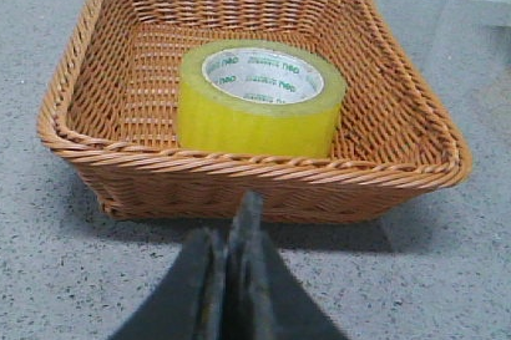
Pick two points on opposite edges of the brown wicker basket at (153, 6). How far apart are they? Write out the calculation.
True span ≈ 24.4 cm
Edges: (48, 85), (431, 93)
Span in the image = √((431 − 48)² + (93 − 85)²) = 383 px
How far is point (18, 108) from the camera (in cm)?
45.7
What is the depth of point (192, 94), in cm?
38.0
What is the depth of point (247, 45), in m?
0.444
